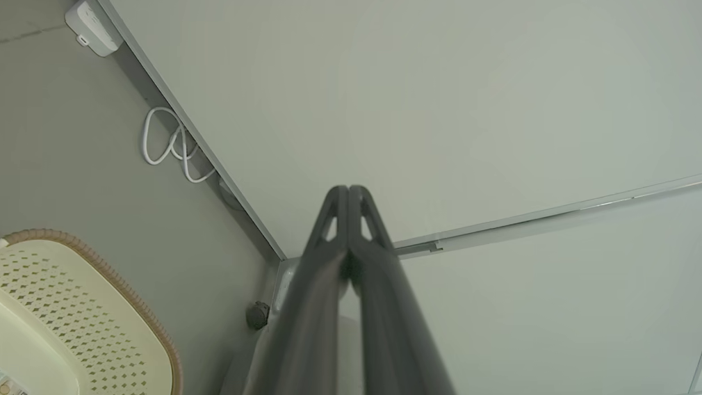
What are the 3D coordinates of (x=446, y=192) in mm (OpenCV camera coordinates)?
(229, -12, 803)

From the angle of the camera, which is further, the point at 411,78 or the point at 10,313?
the point at 411,78

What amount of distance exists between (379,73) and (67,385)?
26.64 inches

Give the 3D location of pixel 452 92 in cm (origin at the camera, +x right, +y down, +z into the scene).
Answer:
(20.1, -20.8, 65.3)

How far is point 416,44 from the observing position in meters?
0.601

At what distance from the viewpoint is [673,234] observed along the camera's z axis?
2.732 ft

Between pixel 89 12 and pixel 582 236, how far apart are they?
1.204 meters

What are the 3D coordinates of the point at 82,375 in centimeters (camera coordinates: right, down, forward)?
(-36.3, 24.1, 46.8)

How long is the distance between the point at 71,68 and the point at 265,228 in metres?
0.525

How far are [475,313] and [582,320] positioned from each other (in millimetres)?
343

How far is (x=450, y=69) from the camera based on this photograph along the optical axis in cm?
62.6

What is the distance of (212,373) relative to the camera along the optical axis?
72.1 centimetres

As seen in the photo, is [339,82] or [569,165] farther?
[569,165]

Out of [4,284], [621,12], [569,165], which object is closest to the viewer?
[4,284]

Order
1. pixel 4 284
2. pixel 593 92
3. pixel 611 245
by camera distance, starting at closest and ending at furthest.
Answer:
pixel 4 284
pixel 593 92
pixel 611 245

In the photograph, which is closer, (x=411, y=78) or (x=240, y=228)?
(x=411, y=78)

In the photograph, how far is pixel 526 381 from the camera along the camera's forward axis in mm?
1306

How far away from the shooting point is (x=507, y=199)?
80.7cm

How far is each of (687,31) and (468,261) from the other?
674 mm

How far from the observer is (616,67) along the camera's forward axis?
1.976 feet

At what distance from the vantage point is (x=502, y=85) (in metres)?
0.639

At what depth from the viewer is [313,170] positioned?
78.4 cm

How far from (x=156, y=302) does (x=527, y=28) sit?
839 millimetres
